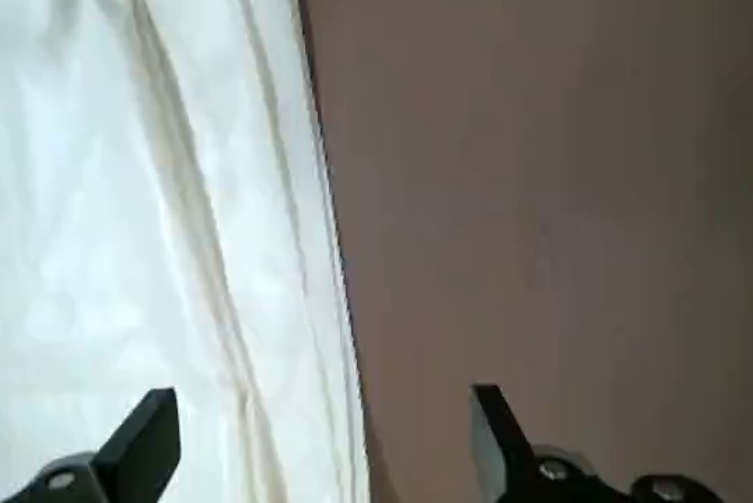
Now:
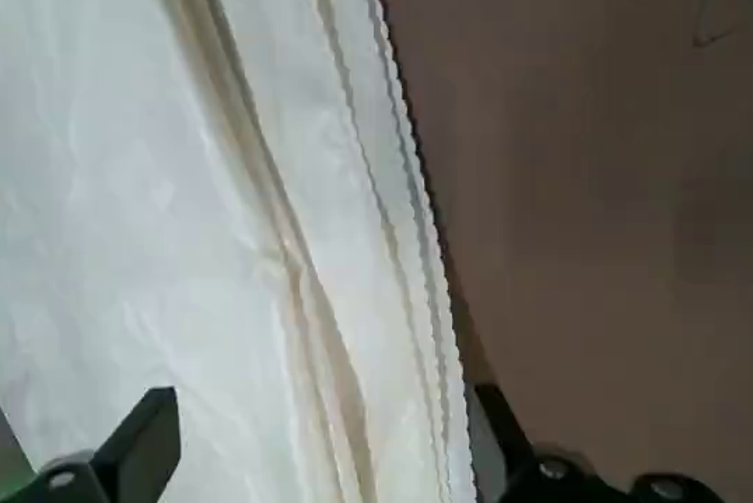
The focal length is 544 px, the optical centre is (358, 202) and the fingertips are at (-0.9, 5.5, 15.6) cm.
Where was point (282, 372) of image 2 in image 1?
[223, 475]
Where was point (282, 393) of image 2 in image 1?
[220, 491]
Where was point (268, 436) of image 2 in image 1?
out of view
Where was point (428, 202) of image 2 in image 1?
[354, 353]
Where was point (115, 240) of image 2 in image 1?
[71, 350]
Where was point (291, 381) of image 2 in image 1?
[230, 482]
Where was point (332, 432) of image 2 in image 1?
out of view
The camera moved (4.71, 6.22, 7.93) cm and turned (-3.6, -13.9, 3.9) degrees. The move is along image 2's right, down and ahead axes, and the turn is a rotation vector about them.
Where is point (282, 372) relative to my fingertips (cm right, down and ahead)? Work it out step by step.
In image 1: (223, 475)
Lens distortion: small
Without the rotation = (223, 475) rotated by (3.6, 13.9, -3.9) degrees = (376, 431)
Disparity in x = 376 − 282 = 94 px
Pixels from centre = 376 − 358 = 18 px
Depth = (focal length × move right − pixels from centre × move ahead) / disparity = (544 × 4.71 − 18 × 7.93) / 94 = (2562.24 − 142.74) / 94 = 2419.5 / 94 = 25.7 cm
Right of the camera = (x − centre x) × depth / focal length = (282 − 358) × 25.7 / 544 = -3.6 cm
Down from the camera = (y − centre y) × depth / focal length = (372 − 202) × 25.7 / 544 = 8.0 cm
Offset = (right, down, depth) − fingertips = (-3.6, 8.0, 25.7) − (-0.9, 5.5, 15.6) = (-2.7, 2.5, 10.1) cm
Between the fingers? no
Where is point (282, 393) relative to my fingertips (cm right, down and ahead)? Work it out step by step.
In image 1: (220, 491)
Lens distortion: small
Without the rotation = (220, 491) rotated by (3.6, 13.9, -3.9) degrees = (374, 445)
Disparity in x = 374 − 282 = 92 px
Pixels from centre = 374 − 358 = 16 px
Depth = (focal length × move right − pixels from centre × move ahead) / disparity = (544 × 4.71 − 16 × 7.93) / 92 = (2562.24 − 126.88) / 92 = 2435.36 / 92 = 26.5 cm
Right of the camera = (x − centre x) × depth / focal length = (282 − 358) × 26.5 / 544 = -3.7 cm
Down from the camera = (y − centre y) × depth / focal length = (393 − 202) × 26.5 / 544 = 9.3 cm
Offset = (right, down, depth) − fingertips = (-3.7, 9.3, 26.5) − (-0.9, 5.5, 15.6) = (-2.8, 3.8, 10.9) cm
Between the fingers? no
